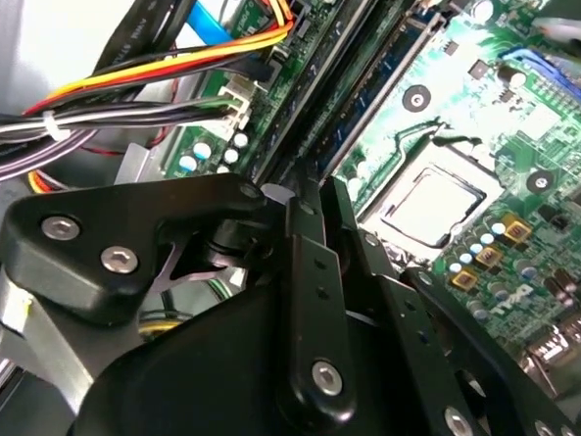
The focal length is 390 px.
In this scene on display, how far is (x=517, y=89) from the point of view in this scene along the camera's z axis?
0.160 meters

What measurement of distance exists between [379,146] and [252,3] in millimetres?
80

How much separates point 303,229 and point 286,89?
0.078m

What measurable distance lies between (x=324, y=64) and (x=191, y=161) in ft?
0.255

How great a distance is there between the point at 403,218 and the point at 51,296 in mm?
157

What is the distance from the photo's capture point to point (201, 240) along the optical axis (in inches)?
4.23

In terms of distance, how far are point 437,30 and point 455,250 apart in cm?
11.0

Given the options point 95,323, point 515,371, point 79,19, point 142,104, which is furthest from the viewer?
point 79,19

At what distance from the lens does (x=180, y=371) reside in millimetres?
61

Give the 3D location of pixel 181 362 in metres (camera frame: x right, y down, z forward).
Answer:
(-0.018, 0.023, 0.063)

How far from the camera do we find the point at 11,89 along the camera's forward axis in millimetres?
186

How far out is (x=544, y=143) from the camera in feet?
0.567

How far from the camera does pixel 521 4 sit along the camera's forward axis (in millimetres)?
143

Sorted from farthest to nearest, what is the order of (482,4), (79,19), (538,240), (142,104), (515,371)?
(538,240), (79,19), (482,4), (142,104), (515,371)

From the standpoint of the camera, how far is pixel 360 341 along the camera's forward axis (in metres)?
0.086

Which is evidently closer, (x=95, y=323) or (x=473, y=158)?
(x=95, y=323)

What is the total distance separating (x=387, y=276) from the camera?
0.344ft

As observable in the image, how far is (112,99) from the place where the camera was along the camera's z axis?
0.119 meters

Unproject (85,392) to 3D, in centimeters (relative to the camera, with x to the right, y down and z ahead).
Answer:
(-3.3, 2.8, 6.2)

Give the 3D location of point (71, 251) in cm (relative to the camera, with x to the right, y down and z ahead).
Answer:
(-3.9, 0.6, 6.8)

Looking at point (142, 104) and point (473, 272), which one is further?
point (473, 272)

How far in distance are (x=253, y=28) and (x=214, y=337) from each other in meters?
0.128

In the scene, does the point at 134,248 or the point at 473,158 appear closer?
the point at 134,248
